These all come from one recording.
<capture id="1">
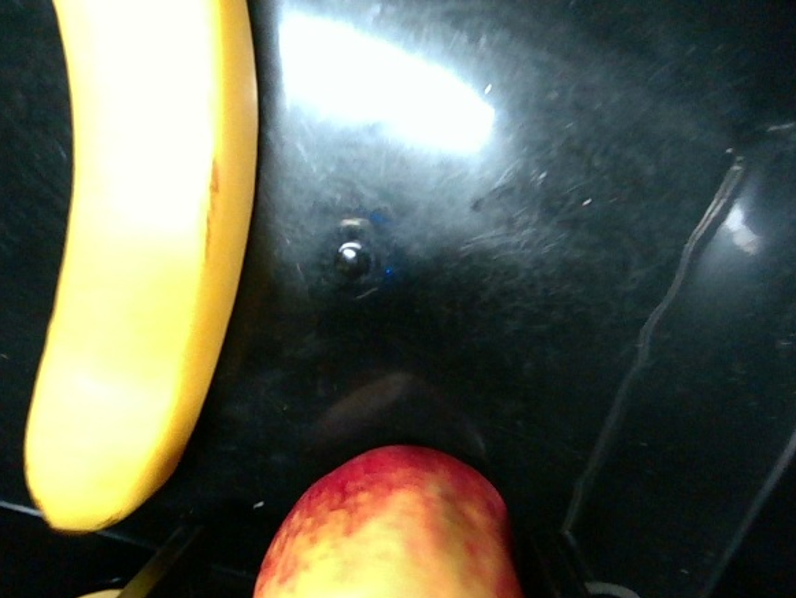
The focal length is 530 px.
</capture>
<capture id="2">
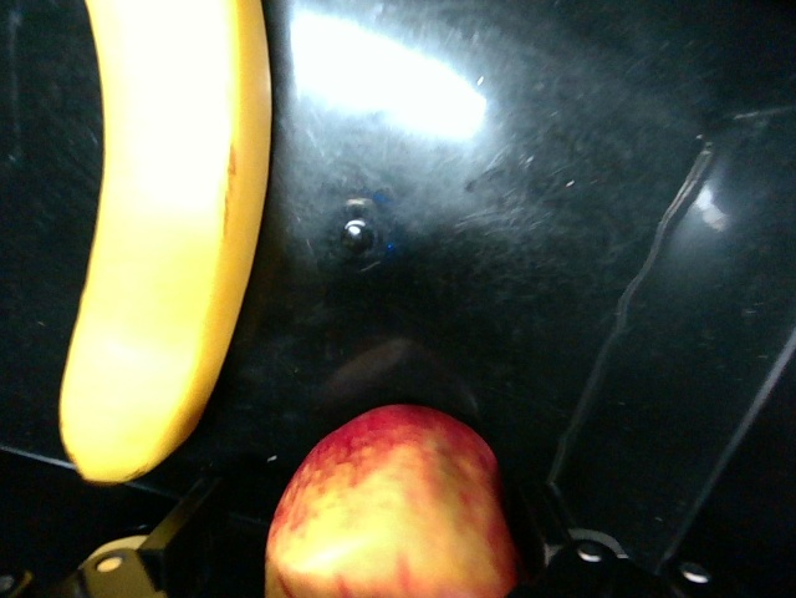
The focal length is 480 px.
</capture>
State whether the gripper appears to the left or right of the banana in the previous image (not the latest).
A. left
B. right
B. right
